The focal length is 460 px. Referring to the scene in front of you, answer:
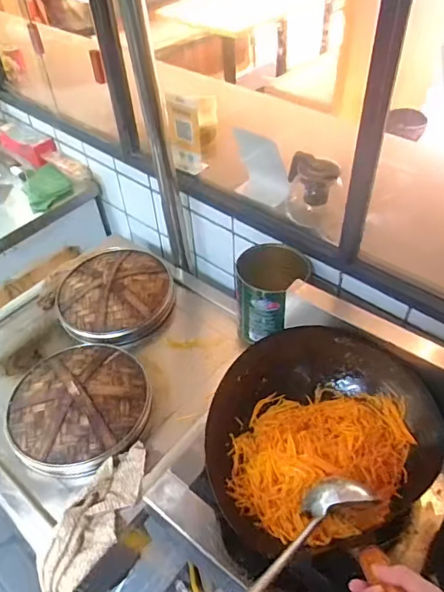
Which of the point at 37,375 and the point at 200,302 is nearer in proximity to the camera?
the point at 37,375

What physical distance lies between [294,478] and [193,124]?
2.597ft

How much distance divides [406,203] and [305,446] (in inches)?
35.38

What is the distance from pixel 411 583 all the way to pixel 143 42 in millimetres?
905

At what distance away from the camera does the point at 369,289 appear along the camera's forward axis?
0.912 meters

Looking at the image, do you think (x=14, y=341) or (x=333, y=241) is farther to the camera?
(x=14, y=341)

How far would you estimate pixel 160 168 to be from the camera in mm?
1035

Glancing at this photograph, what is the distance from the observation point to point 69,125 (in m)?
1.366

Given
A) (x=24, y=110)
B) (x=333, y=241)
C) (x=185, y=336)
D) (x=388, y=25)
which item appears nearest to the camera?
(x=388, y=25)

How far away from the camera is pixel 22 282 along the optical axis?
1343mm

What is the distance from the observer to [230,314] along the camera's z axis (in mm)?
1133

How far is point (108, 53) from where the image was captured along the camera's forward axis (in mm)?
1054

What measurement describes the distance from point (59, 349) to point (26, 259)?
0.411m

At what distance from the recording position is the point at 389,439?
2.455 ft

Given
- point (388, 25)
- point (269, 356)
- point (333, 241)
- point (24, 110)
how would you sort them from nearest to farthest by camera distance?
point (388, 25) → point (269, 356) → point (333, 241) → point (24, 110)

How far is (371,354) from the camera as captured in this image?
79.9 cm

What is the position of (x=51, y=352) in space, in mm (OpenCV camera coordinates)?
(-382, 126, 1040)

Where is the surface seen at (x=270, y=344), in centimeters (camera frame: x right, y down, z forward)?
(8.5, 8.6, 81.7)

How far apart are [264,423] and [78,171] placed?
98.7cm

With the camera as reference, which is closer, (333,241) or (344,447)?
(344,447)

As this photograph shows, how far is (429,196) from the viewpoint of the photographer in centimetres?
127.8

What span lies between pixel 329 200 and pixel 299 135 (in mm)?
639

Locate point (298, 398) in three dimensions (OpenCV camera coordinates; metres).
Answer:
(0.139, 0.185, 0.839)
